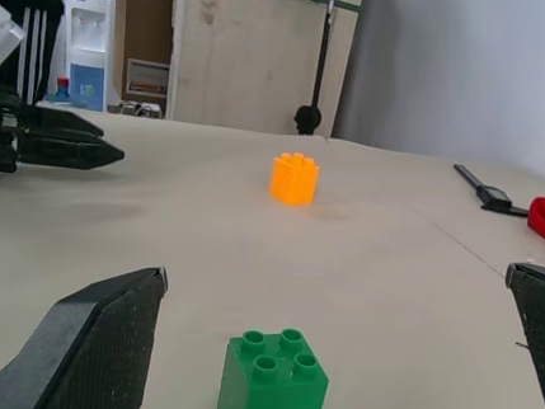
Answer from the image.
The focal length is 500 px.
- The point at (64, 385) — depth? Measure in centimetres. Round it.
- approx. 6 cm
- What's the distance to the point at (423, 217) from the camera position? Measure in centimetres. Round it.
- approx. 52 cm
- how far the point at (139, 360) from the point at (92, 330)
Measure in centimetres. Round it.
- approx. 2 cm
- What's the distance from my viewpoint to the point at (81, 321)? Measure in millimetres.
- approx. 73 mm
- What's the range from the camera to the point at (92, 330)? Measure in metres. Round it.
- approx. 0.07 m
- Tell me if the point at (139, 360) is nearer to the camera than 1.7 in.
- no
